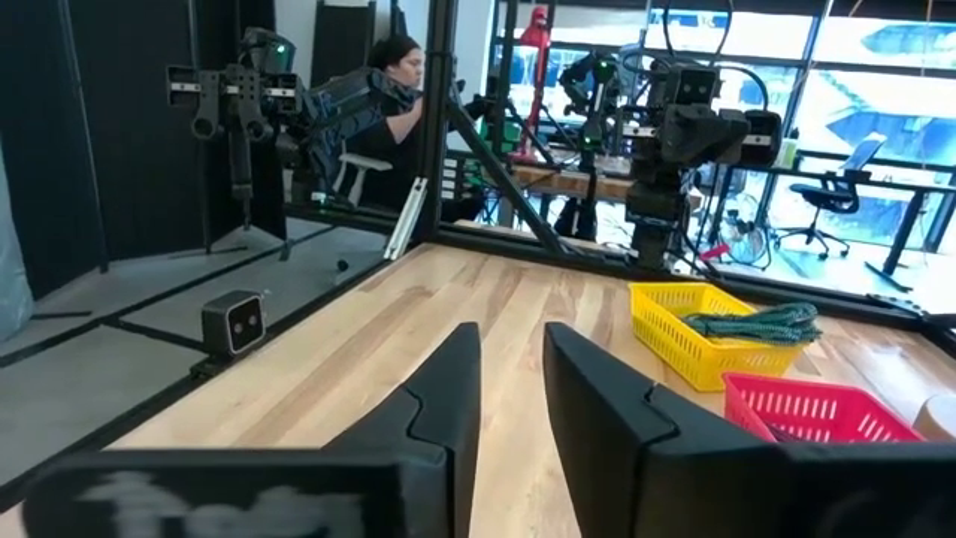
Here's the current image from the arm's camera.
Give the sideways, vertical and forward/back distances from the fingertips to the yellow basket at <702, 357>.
right: 19.5 cm, down: 17.6 cm and forward: 28.7 cm
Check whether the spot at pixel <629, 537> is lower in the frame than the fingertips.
yes
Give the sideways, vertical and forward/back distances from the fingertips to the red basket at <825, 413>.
right: 26.3 cm, down: 18.4 cm and forward: 21.7 cm
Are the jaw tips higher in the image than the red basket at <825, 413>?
yes
